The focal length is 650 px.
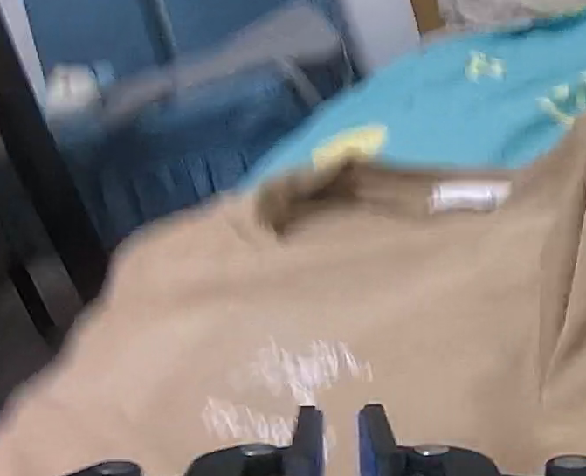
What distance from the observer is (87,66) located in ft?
4.30

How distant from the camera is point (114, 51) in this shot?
1.27 meters

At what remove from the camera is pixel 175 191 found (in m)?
0.94

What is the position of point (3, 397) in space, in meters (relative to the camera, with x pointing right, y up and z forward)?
(-0.633, -0.338, 1.288)

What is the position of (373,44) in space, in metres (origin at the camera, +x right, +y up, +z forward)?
(0.111, 0.275, 0.895)

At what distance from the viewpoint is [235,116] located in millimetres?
896

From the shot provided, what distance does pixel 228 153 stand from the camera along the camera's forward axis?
2.983 feet

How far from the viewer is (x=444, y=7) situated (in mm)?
800

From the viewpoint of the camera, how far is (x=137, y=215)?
0.98 m

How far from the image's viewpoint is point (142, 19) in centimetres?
120.7

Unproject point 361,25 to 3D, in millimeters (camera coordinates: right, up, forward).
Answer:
(95, 306, 900)

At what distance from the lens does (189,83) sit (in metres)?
1.04
